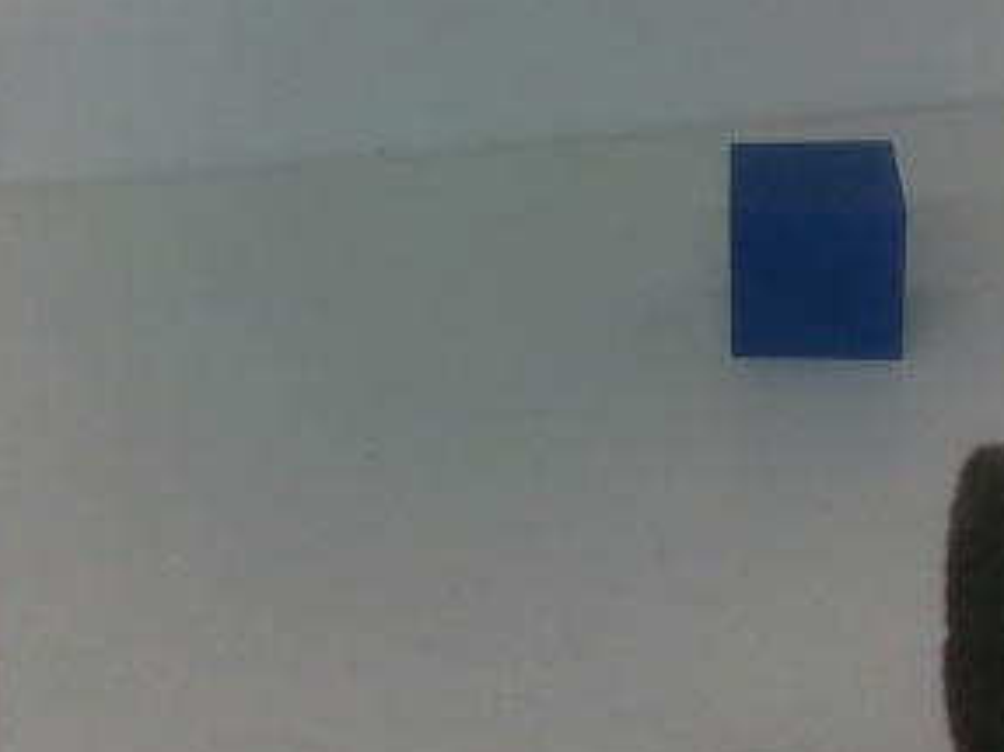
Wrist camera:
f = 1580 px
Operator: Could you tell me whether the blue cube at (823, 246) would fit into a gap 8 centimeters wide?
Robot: Yes.
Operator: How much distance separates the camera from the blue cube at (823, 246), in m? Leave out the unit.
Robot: 0.469
